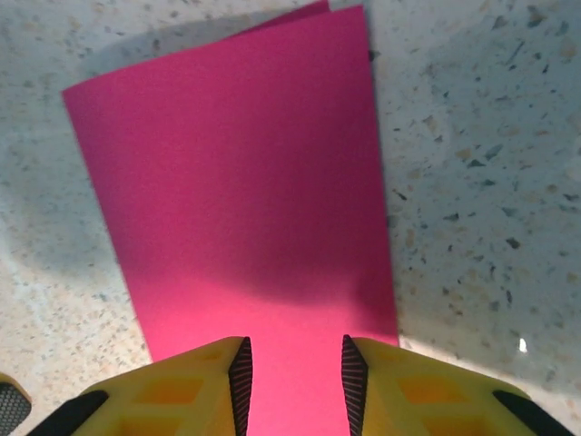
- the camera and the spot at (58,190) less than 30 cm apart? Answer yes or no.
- Yes.
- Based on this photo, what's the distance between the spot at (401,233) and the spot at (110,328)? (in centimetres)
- I'd say 14.7 cm.
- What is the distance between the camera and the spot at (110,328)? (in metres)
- The depth is 0.169 m.
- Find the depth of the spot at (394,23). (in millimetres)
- Roughly 75 mm.
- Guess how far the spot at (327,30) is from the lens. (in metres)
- That's 0.081 m.
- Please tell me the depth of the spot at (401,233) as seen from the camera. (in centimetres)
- 9.0 cm from the camera.
